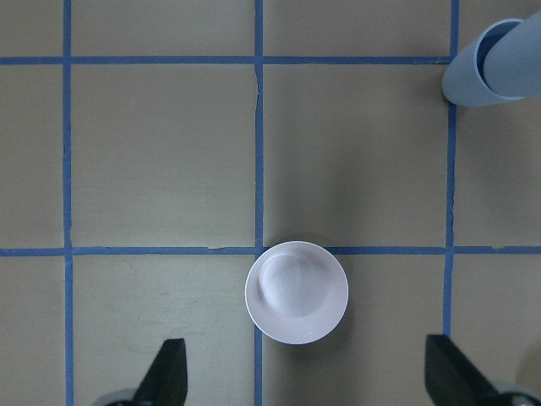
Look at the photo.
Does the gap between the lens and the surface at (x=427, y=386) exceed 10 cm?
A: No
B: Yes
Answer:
B: Yes
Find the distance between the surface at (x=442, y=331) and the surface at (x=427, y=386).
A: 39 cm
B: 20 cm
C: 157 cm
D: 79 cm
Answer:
A: 39 cm
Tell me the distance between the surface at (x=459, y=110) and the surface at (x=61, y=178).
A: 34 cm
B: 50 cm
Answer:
B: 50 cm
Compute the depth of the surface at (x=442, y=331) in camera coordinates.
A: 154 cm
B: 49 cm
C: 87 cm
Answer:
B: 49 cm
